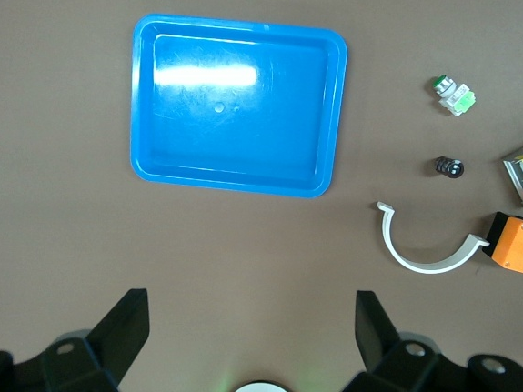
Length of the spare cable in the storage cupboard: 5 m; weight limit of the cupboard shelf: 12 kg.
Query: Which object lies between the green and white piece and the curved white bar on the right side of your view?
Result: A small black cylindrical piece
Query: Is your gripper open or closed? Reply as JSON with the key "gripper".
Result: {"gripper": "open"}
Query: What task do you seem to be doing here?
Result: Probably picking up small parts and putting them in the blue tray.
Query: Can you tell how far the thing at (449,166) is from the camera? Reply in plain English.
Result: Around 54.4 centimeters.
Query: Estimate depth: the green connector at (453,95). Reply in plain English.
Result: Estimated at 54.1 centimeters.
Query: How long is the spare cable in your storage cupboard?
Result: 5 m
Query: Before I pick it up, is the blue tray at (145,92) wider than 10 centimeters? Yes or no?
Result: Yes
